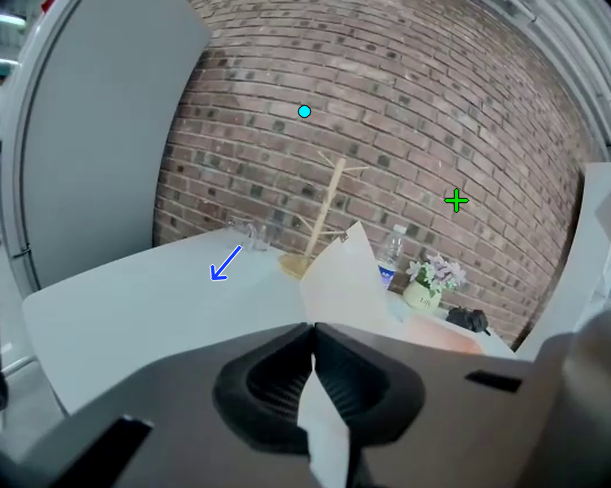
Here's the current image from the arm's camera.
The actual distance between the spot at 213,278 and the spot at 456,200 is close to 0.770 metres.
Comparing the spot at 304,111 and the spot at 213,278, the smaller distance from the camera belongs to the spot at 213,278.
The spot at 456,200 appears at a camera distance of 0.473 metres.
